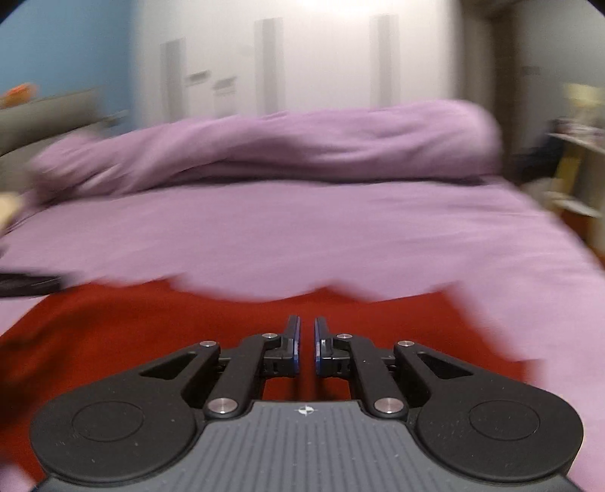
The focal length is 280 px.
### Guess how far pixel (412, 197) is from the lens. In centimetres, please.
48.2 cm

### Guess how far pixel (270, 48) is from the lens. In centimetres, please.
157.0 cm

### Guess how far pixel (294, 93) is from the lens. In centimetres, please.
173.1 cm

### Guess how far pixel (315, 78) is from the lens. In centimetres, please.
165.5 cm

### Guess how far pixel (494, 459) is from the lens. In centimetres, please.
3.3 cm

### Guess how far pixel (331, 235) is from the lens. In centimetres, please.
37.3 cm

